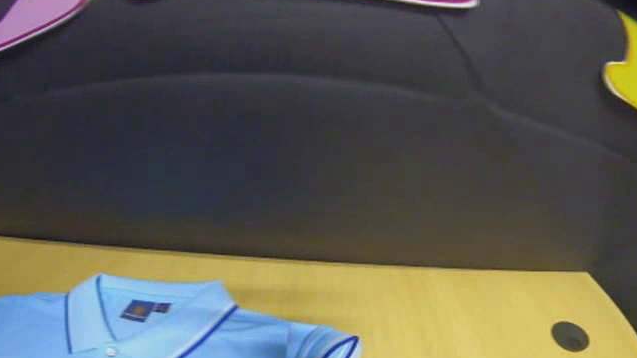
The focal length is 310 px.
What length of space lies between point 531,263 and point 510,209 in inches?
5.66

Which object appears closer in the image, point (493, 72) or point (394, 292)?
point (493, 72)

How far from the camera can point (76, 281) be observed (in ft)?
0.800

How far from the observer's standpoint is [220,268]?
298 millimetres

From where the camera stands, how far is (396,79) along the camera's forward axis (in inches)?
7.80

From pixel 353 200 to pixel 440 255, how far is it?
0.139 m

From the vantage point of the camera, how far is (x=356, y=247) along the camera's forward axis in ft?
1.006

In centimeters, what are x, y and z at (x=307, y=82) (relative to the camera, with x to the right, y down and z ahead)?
(-0.6, -7.8, 20.0)

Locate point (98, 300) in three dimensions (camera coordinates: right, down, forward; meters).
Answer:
(-0.210, 0.114, 0.208)

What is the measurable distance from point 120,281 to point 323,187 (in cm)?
22.2

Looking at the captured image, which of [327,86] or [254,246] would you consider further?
[254,246]

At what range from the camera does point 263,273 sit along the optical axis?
0.975 feet

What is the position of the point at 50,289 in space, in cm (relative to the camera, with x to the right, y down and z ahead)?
(-31.2, 11.4, 22.1)

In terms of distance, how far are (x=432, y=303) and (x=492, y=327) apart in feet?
0.256

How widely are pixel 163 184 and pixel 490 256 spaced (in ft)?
1.221

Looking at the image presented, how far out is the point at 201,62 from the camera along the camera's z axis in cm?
18.3

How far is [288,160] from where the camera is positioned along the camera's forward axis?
0.242m

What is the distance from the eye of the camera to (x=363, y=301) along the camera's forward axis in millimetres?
271

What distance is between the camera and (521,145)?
0.225 m

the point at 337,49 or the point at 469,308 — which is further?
the point at 469,308

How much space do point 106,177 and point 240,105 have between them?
0.153 m
